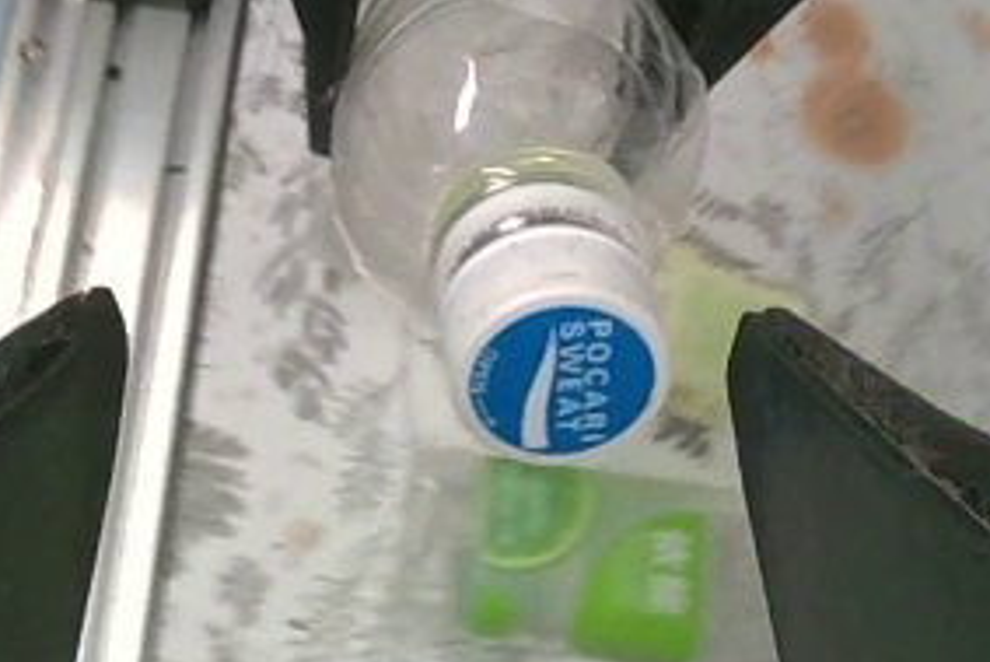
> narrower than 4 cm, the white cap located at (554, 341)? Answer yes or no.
Yes
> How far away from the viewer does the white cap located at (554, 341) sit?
Approximately 177 mm
